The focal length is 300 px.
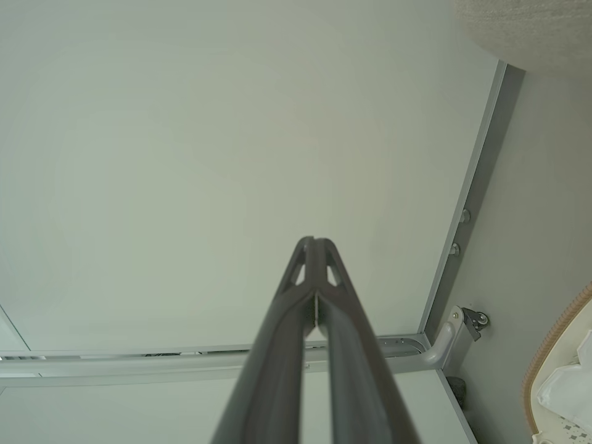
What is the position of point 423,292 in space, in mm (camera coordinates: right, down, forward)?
(364, 201, 844)

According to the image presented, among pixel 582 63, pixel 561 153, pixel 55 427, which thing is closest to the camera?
pixel 582 63

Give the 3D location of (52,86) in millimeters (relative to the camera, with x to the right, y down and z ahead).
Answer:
(-437, -244, 534)

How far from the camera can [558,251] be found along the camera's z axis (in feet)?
1.689

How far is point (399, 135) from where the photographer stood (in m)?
0.619

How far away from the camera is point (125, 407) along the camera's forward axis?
709mm

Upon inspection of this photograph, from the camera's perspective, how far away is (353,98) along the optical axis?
0.582 m

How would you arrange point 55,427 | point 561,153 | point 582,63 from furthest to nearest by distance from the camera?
point 55,427 → point 561,153 → point 582,63

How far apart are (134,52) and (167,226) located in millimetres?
347

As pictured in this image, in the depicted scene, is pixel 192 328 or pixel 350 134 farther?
pixel 192 328

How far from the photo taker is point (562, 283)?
1.663 feet

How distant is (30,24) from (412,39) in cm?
65.6

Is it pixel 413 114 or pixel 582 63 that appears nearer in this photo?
pixel 582 63

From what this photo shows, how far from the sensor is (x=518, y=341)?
0.611m

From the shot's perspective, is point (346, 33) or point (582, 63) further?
point (346, 33)

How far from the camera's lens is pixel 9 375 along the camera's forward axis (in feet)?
2.522

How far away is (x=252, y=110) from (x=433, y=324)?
2.764 feet

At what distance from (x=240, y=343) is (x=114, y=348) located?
0.359 metres

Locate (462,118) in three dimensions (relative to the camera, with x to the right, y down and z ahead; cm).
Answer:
(34.3, -21.3, 60.3)

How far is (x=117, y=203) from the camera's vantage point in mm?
651

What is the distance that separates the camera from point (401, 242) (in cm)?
75.4

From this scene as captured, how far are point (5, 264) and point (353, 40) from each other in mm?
906

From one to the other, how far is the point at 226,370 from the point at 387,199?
606mm
